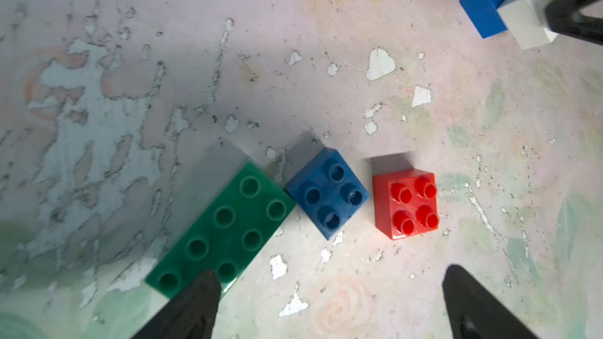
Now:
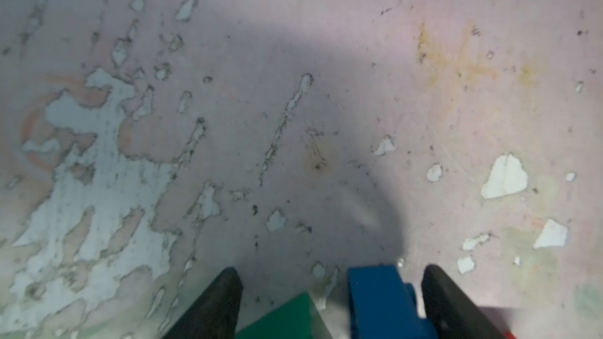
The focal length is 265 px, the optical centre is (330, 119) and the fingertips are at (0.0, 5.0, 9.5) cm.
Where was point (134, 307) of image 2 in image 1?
[139, 210]
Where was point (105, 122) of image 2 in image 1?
[89, 76]
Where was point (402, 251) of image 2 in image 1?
[325, 127]
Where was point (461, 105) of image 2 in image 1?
[338, 21]
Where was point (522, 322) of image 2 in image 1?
[419, 159]
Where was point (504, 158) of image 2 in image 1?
[375, 51]
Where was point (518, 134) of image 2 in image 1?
[380, 34]
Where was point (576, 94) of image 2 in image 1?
[409, 2]
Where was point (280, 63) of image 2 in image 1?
[208, 14]
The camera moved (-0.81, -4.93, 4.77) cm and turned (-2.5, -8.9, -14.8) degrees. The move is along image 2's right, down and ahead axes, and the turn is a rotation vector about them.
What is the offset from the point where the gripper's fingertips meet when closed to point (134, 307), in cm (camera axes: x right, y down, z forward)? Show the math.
In image 1: (139, 210)
Lens distortion: small
With the camera's turn undone = (139, 210) rotated by (2.5, 8.9, 14.8) degrees = (184, 148)
Disparity in y = 148 - 307 = -159 px
Pixels from centre = 148 - 119 = 29 px
Depth = (focal length × move down - pixels from centre × move ahead) / disparity = (265 × (-4.93) - 29 × 4.77) / (-159) = (-1306.45 - 138.33) / (-159) = -1444.78 / (-159) = 9.1 cm
Right of the camera ≈ -6.8 cm
Down from the camera ≈ 6.0 cm
Offset = (right, down, depth) - fingertips = (-6.8, 6.0, 9.1) - (0.0, 5.0, 9.5) = (-6.8, 1.0, -0.4) cm
Between the fingers? no
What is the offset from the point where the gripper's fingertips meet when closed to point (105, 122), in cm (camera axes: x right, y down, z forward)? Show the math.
In image 1: (89, 76)
Lens distortion: small
With the camera's turn undone = (89, 76) rotated by (2.5, 8.9, 14.8) degrees = (170, 20)
Disparity in y = 20 - 122 = -102 px
Pixels from centre = 20 - 119 = -99 px
Depth = (focal length × move down - pixels from centre × move ahead) / disparity = (265 × (-4.93) - (-99) × 4.77) / (-102) = (-1306.45 - (-472.23)) / (-102) = -834.22 / (-102) = 8.2 cm
Right of the camera = (x - centre x) × depth / focal length = (105 - 330) × 8.2 / 265 = -7.0 cm
Down from the camera = (y - centre y) × depth / focal length = (122 - 119) × 8.2 / 265 = 0.1 cm
Offset = (right, down, depth) - fingertips = (-7.0, 0.1, 8.2) - (0.0, 5.0, 9.5) = (-7.0, -4.9, -1.3) cm
Between the fingers? no
